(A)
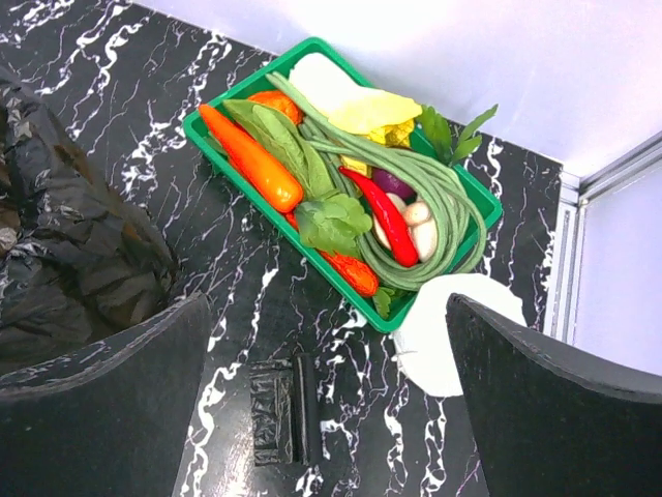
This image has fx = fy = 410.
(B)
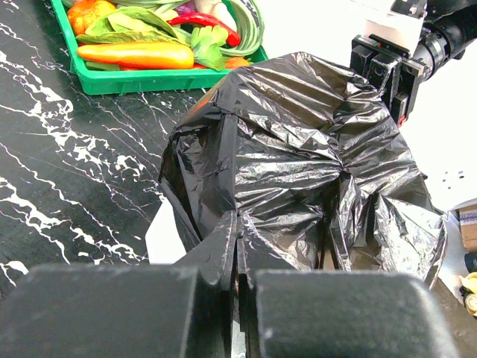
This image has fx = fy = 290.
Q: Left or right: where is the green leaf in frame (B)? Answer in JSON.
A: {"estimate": "left"}
